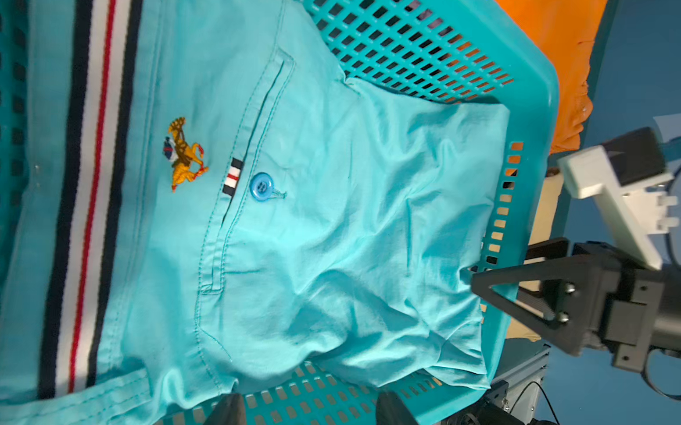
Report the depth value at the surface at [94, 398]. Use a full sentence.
The surface at [94, 398] has a depth from the camera of 12 centimeters.
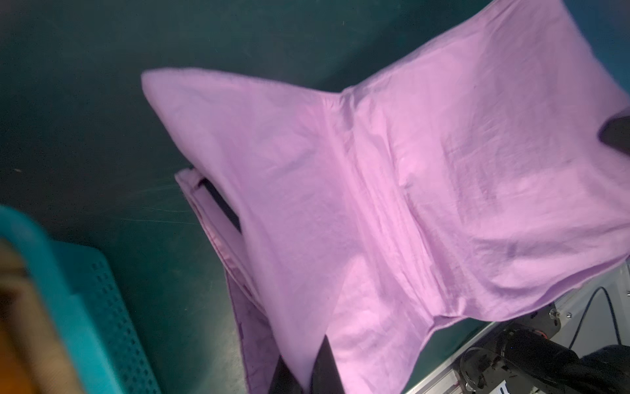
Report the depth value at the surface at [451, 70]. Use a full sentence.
The surface at [451, 70] has a depth from the camera of 25 centimeters.
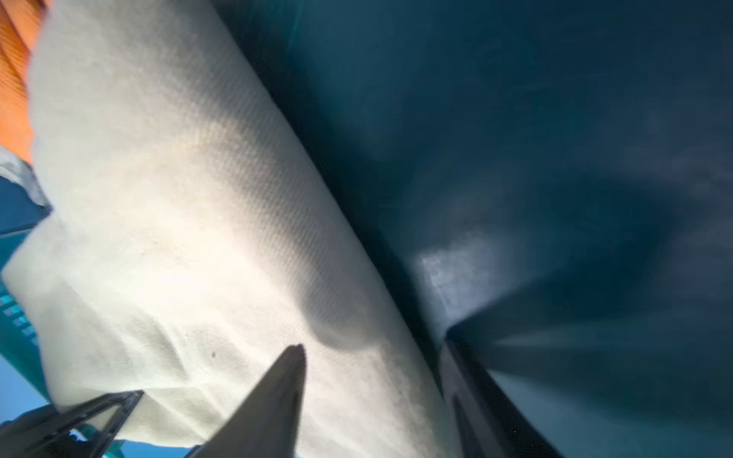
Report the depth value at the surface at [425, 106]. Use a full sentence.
The surface at [425, 106] has a depth from the camera of 6 centimeters.
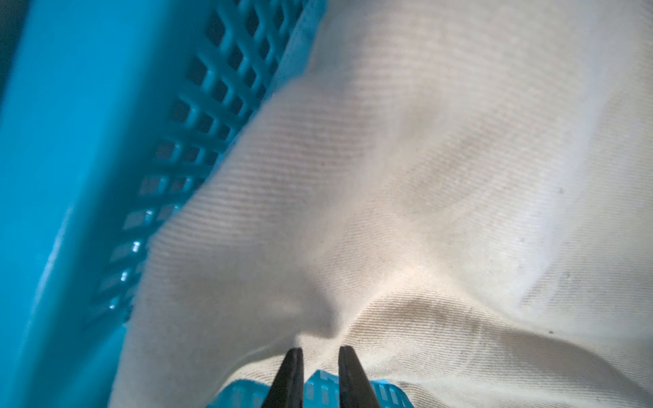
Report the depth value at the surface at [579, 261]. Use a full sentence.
The surface at [579, 261] has a depth from the camera of 8 centimeters.
